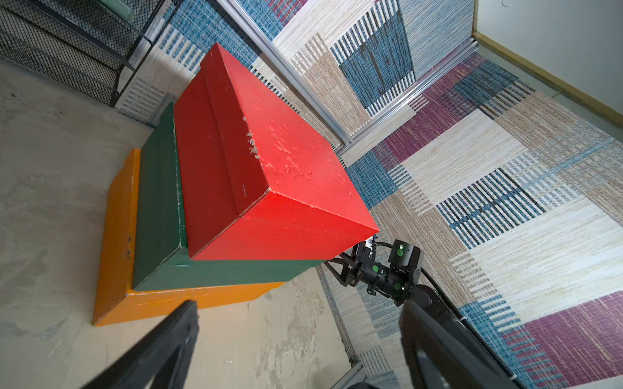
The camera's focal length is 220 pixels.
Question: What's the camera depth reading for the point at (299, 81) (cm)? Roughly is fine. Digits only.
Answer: 67

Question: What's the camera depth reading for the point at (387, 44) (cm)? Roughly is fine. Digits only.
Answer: 69

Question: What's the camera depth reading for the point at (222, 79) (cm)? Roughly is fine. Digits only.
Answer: 26

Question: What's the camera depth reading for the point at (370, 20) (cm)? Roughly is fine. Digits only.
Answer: 61

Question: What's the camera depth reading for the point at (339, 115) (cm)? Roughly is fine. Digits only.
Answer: 87

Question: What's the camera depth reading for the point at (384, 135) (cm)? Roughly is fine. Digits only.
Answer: 93

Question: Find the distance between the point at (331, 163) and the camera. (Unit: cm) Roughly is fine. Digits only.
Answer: 41

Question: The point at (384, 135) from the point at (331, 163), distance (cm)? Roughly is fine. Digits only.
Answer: 62

